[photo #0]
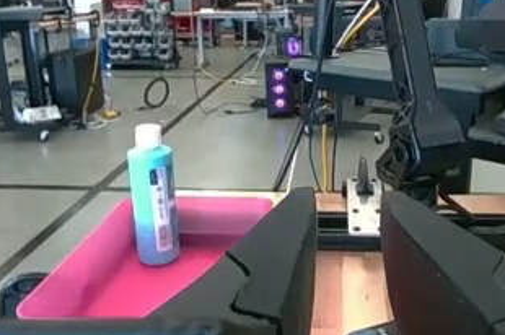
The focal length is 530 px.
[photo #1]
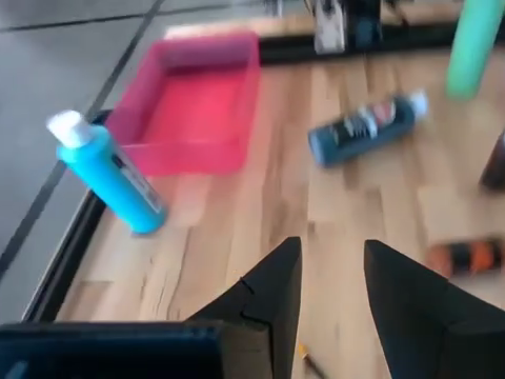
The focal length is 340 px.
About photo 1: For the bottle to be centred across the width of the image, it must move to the right.
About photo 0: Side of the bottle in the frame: left.
